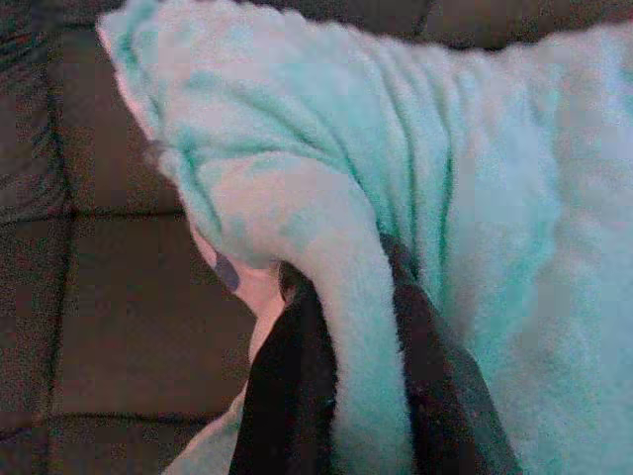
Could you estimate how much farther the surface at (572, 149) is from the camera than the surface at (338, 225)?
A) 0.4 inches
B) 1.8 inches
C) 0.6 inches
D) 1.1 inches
B
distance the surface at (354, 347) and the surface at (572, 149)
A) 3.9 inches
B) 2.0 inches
A
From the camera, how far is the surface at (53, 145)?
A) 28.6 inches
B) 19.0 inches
B
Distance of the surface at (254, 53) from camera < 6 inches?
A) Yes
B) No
A
